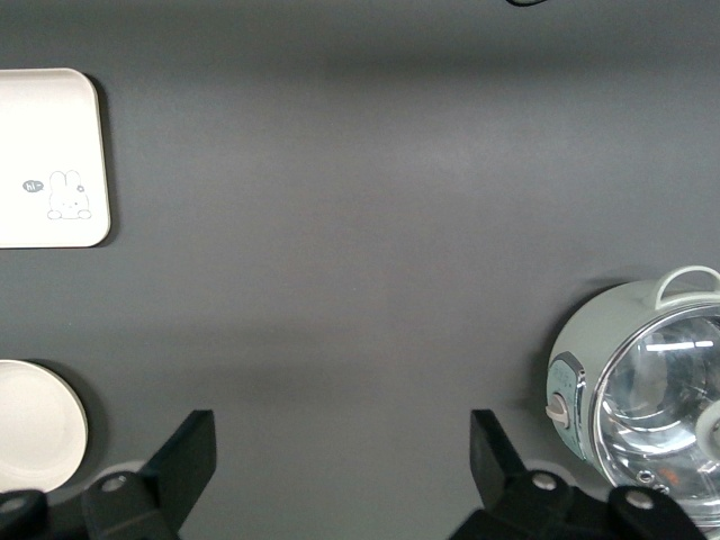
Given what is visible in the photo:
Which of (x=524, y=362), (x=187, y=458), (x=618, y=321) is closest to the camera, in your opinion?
(x=187, y=458)

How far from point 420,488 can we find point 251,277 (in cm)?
38.0

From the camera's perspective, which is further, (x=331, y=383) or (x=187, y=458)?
(x=331, y=383)

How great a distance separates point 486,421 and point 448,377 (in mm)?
467

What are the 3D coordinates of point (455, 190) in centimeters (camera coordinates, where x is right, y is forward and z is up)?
(11.6, 55.0, 10.2)

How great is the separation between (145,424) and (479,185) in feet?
1.86

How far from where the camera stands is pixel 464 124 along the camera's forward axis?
53.8 centimetres

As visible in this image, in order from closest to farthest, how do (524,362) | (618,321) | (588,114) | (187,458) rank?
(187,458)
(618,321)
(588,114)
(524,362)

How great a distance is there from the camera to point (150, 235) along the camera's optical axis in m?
0.57

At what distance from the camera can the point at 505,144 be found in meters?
0.54

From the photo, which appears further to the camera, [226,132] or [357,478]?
[357,478]

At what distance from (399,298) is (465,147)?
208 mm

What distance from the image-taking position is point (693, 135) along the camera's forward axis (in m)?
0.53

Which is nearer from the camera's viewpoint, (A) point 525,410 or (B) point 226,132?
(B) point 226,132

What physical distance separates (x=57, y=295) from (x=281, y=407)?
0.34m

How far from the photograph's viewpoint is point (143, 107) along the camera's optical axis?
54.9 cm

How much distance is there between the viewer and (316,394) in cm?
59.9

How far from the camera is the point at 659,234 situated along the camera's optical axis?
54.9 centimetres

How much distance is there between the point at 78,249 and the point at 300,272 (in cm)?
30.3

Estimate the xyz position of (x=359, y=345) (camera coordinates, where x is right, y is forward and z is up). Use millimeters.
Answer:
(-5, 586, -100)

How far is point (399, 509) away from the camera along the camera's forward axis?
620 millimetres

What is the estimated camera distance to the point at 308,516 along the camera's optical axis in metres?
0.63

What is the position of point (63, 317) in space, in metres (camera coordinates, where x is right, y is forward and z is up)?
(-0.414, 0.596, -0.064)
